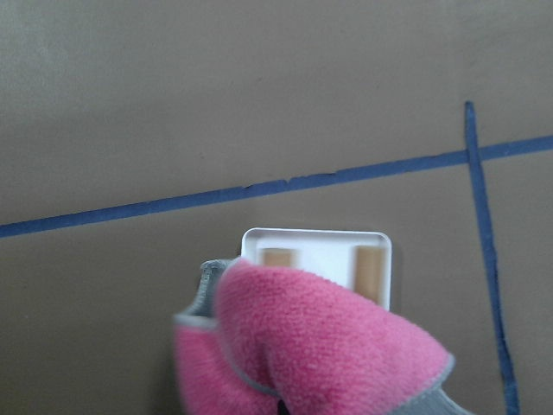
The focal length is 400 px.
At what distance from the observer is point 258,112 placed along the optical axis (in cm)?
30.3

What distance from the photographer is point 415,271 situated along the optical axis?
291 mm

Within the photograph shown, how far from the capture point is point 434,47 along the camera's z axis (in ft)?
0.955

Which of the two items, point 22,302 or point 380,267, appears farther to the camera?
point 22,302

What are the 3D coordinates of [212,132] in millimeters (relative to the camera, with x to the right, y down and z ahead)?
(-49, -59, 307)

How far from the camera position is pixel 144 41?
0.313m

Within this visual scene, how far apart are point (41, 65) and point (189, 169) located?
150 mm

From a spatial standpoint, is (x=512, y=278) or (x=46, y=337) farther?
(x=46, y=337)

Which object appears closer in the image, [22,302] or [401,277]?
[401,277]

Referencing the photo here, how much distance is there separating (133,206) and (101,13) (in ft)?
0.508

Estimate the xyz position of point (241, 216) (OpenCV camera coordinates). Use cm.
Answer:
(-2.7, 0.5, 30.4)

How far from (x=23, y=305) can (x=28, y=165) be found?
11.2 centimetres

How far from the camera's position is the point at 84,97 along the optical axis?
31.7 centimetres

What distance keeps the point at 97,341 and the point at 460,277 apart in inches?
10.96

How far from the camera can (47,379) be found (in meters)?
0.317

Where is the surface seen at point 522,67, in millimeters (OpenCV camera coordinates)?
(175, -101, 285)

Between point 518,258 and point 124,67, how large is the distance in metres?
0.326

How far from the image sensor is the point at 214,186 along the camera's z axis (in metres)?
0.306

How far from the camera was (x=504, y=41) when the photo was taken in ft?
0.939

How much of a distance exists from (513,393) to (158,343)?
26.1 centimetres

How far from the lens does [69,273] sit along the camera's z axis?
0.317m
